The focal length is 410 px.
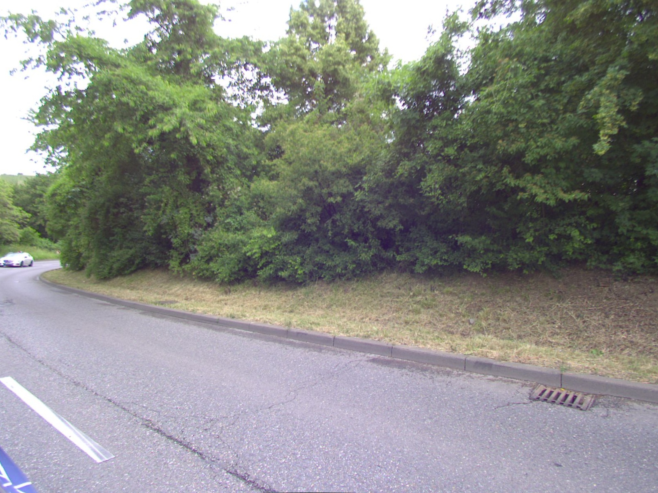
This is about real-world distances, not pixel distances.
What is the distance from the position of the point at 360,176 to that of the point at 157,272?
10586mm

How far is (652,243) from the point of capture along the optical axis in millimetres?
6164

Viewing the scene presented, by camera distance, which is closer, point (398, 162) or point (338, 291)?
point (398, 162)

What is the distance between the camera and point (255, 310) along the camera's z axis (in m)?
8.95

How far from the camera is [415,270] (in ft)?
28.0

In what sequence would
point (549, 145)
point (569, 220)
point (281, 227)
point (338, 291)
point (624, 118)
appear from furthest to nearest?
point (281, 227), point (338, 291), point (569, 220), point (549, 145), point (624, 118)

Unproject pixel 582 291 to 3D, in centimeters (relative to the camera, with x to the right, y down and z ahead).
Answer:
(388, 67, 644)

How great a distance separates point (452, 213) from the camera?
25.5 ft

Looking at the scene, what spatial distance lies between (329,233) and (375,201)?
6.48 feet

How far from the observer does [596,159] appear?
20.7 ft

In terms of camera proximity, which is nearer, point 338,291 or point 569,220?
point 569,220

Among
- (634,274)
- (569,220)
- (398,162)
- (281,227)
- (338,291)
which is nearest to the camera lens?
(634,274)

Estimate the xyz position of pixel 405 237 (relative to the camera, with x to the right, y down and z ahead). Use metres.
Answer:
(1.61, -0.19, 8.73)

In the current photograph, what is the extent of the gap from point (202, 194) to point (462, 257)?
8800mm

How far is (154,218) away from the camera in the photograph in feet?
43.1

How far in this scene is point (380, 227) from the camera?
8.99 meters

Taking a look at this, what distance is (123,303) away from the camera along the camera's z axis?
11229 millimetres

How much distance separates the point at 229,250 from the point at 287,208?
347cm

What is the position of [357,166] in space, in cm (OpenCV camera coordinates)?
(62, -171, 900)

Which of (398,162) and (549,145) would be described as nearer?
(549,145)

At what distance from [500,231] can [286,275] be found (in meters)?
4.71

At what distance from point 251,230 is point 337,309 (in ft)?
16.6

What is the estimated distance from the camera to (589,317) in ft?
19.4
